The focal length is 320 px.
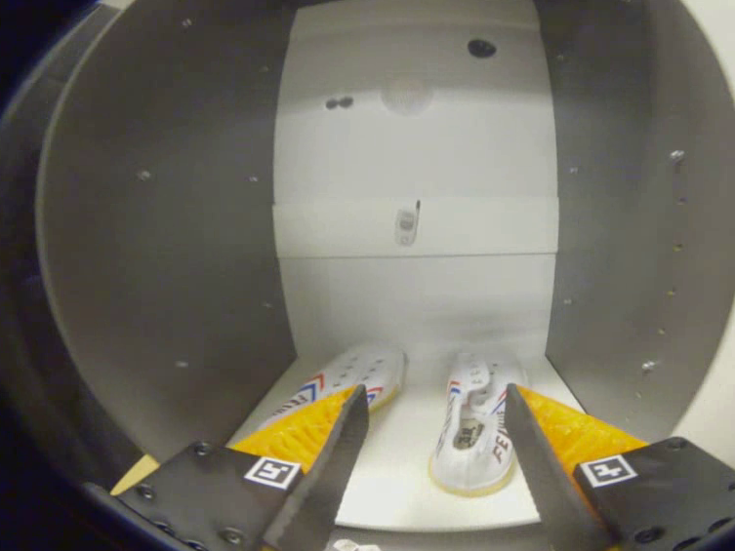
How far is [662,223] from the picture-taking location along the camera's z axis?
0.129 m

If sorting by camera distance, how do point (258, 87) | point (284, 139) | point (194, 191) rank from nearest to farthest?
point (194, 191) < point (258, 87) < point (284, 139)

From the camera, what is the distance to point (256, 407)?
31.3 cm

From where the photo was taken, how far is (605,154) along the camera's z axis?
0.190 metres

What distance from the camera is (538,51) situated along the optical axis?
26.7 centimetres

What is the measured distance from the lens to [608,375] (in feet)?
0.633

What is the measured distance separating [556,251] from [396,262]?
190mm

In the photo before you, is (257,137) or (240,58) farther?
(257,137)

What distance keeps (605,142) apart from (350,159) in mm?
273

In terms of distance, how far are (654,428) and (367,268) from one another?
1.116ft

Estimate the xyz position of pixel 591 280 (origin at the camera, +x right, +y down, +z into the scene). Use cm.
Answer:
(19.7, 0.7, 23.6)

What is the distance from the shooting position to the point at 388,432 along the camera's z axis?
263 mm

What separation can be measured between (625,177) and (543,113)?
18.6 cm

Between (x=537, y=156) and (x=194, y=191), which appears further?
(x=537, y=156)

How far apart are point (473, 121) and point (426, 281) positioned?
224 mm

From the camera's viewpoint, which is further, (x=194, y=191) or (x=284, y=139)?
(x=284, y=139)

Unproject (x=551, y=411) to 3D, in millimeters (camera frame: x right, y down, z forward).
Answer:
(70, 65, 102)

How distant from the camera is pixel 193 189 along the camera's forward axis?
23.9cm

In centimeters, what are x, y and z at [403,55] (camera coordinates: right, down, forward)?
(2.3, -31.5, 30.9)

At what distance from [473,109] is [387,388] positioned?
0.367 meters

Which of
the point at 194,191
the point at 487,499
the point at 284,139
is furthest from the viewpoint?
the point at 284,139

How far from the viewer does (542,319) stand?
0.347 metres

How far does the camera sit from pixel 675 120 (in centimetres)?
9.4
